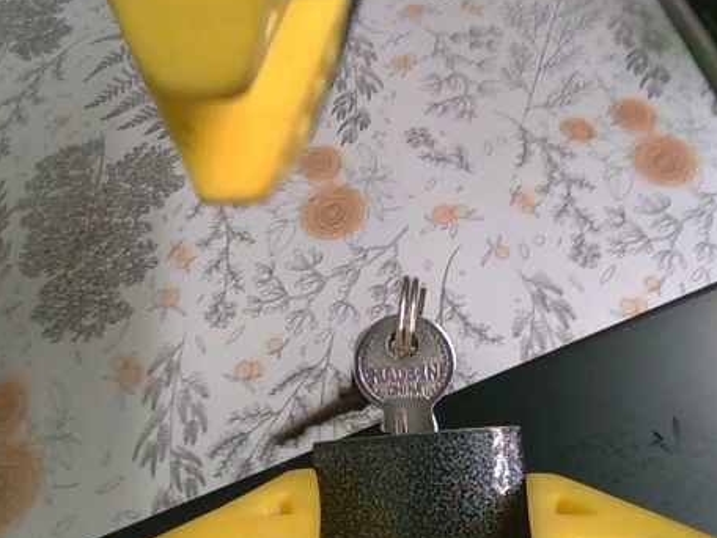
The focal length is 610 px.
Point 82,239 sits 0.384 meters from the camera.
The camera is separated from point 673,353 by 0.291 meters.
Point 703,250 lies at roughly 0.319 meters from the camera.
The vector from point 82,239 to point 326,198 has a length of 0.149 meters.
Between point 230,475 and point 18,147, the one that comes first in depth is point 230,475.
